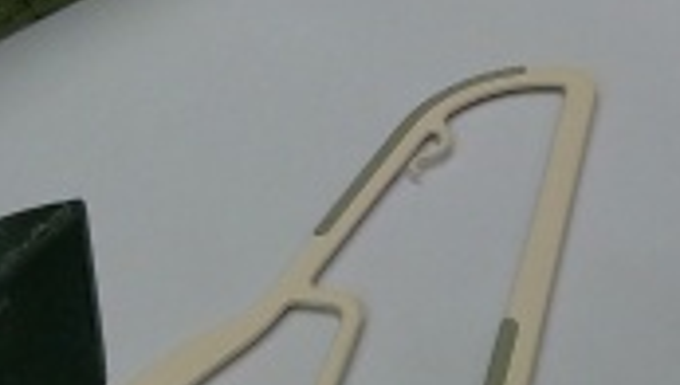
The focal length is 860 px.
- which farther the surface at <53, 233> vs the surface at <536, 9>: the surface at <536, 9>
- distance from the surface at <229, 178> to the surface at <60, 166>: 7.7 cm
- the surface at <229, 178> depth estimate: 33.8 cm
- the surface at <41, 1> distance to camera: 46.4 cm
